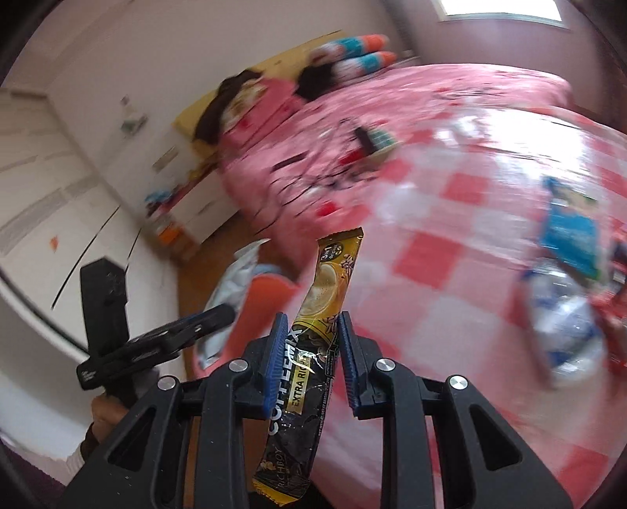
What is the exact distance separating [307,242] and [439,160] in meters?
0.30

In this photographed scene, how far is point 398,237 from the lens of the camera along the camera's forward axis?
23.9cm

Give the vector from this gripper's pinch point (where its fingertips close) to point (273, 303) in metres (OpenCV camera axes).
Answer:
(-0.082, 0.046, 0.316)

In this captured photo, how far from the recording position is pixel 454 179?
25.1 centimetres

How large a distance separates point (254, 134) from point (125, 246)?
1.23m

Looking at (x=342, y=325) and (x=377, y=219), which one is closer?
(x=342, y=325)

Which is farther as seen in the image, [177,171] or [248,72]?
[177,171]

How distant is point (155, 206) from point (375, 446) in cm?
209.9

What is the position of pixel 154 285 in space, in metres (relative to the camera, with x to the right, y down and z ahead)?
(-1.147, 0.182, 1.438)

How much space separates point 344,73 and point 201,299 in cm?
203.1

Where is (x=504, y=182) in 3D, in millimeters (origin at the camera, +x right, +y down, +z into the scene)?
(221, -91, 210)

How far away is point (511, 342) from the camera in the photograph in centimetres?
12.2

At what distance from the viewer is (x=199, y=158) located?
1820mm

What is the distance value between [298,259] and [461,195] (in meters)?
0.40

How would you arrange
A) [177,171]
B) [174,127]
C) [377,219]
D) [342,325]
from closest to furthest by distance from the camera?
[342,325] < [377,219] < [174,127] < [177,171]

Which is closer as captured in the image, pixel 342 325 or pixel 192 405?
pixel 192 405

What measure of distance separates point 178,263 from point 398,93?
2.14 meters

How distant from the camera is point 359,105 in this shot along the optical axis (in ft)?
3.33

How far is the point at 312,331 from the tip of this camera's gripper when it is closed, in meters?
0.02

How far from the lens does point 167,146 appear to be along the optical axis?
1639mm

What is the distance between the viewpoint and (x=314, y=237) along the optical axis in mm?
477

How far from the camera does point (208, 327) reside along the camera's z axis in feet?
0.58

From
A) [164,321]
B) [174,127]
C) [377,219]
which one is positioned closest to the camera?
[377,219]

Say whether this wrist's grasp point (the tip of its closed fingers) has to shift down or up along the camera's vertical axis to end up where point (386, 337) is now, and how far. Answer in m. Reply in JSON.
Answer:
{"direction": "down", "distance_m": 0.025}

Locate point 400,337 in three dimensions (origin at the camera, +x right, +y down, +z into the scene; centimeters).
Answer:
(6.5, 6.0, 17.3)

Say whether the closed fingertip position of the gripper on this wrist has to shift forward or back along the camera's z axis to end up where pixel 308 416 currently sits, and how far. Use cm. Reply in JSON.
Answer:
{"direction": "back", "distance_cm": 4.4}

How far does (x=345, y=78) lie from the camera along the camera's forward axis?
1.55 meters
